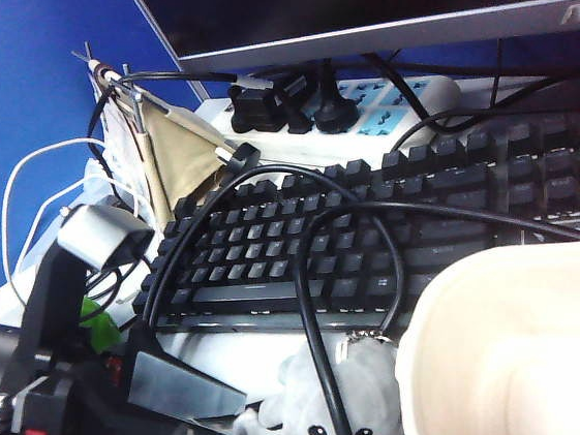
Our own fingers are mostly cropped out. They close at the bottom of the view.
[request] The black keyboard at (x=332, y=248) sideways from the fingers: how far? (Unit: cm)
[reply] 5.8 cm to the right, roughly.
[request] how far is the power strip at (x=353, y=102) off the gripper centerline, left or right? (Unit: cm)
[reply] For the power strip at (x=353, y=102): 8.9 cm to the right.
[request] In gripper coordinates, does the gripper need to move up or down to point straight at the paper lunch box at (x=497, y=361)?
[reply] For pointing at the paper lunch box at (x=497, y=361), the required vertical shift in gripper coordinates is down.
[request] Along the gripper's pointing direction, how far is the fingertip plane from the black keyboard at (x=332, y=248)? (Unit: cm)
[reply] About 21.4 cm, forward only.
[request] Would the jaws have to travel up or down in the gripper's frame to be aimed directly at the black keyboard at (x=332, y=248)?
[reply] To aim directly at the black keyboard at (x=332, y=248), the end effector must shift, in its own frame, down.
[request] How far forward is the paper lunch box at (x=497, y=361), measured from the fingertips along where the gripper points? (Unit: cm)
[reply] Around 10.4 cm to go.
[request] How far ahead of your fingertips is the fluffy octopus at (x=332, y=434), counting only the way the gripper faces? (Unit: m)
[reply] Something like 0.078 m.
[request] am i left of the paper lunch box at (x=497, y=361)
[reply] yes
